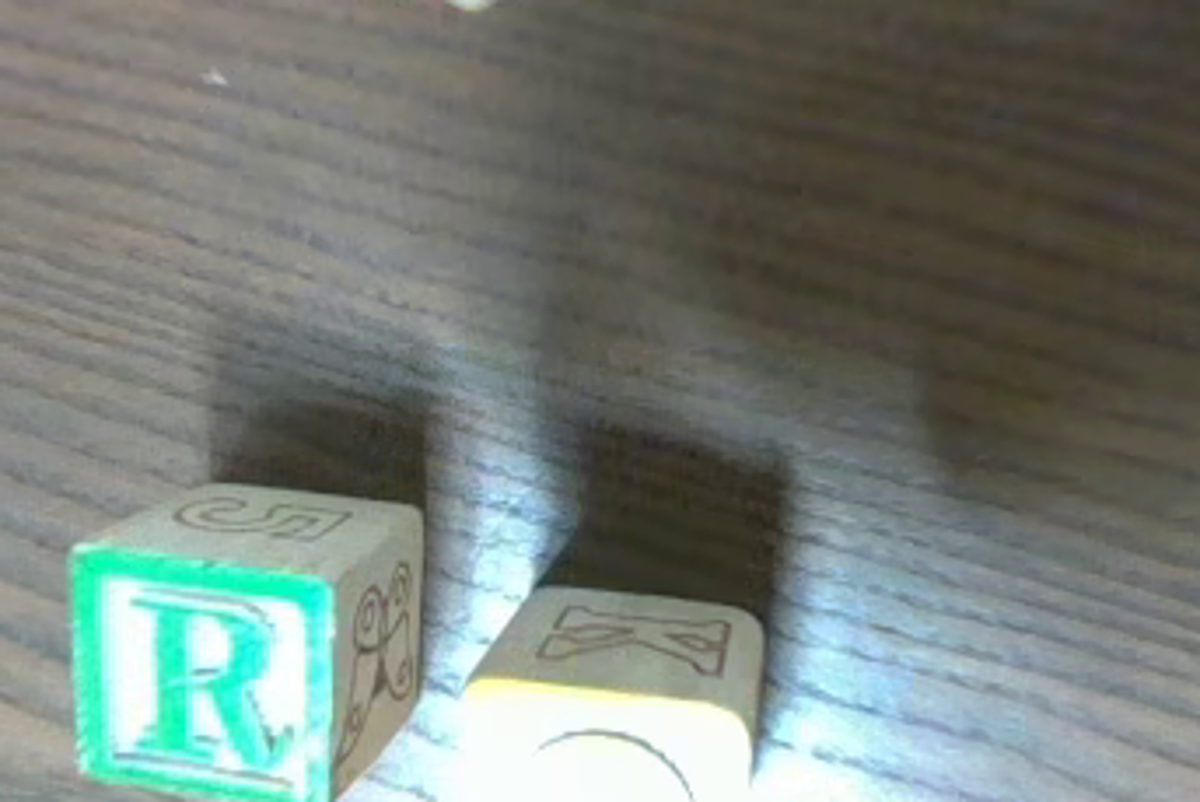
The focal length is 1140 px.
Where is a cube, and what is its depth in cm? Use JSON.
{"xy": [613, 698], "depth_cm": 11.4}
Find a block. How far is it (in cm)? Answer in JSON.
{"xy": [246, 593], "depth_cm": 11.8}
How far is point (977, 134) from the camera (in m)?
0.12
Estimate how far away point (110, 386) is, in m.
0.15
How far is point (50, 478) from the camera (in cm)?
15.3
